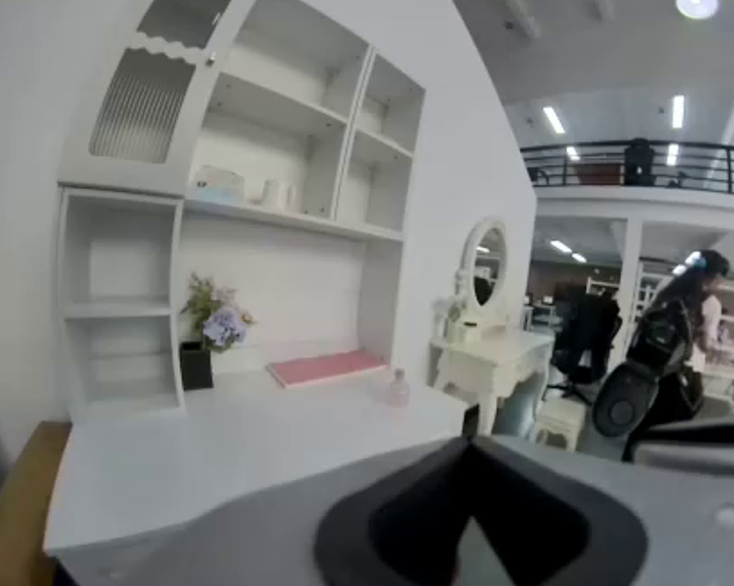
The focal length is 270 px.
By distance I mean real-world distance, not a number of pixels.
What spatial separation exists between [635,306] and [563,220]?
1.779 metres

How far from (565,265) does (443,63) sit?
4850mm

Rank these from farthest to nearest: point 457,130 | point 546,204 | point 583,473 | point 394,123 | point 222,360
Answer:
point 546,204, point 457,130, point 394,123, point 222,360, point 583,473

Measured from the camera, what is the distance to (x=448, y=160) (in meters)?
1.393

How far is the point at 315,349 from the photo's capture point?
1.097m

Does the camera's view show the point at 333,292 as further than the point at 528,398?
No

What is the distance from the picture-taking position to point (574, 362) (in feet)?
5.993

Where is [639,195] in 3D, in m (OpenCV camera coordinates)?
(3.418, -1.405, 2.282)

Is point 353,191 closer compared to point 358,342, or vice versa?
point 353,191

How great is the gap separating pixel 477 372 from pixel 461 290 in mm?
533

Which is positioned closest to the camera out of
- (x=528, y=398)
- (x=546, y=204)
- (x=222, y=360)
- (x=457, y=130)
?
(x=222, y=360)

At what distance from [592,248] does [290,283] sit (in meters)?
5.133

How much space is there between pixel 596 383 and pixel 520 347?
128.3cm

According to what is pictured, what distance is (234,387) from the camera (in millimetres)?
812

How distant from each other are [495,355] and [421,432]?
83.7 cm

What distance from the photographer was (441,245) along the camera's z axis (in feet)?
4.806

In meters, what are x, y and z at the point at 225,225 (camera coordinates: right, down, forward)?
(-0.453, -0.210, 0.869)

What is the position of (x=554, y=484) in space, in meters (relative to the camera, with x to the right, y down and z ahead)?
(0.048, 0.055, 0.053)

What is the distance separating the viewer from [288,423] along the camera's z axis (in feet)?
2.163

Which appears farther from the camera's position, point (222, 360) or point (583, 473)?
point (222, 360)

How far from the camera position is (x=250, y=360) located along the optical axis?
3.122 feet

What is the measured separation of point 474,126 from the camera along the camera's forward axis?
1.475m

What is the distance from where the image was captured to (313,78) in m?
0.905
